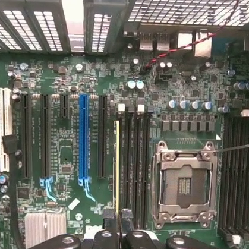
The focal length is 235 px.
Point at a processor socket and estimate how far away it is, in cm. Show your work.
Position in the image: (182, 183)
Edges: (183, 221), (184, 150)
Apparent size = √((184 - 183)² + (221 - 150)²) = 71 px
True size ≈ 8.3 cm
Depth = focal length × true size / apparent size = 235 × 8.3 / 71 = 27.5 cm
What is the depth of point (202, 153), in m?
0.263
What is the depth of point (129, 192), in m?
0.264
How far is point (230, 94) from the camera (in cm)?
26.4
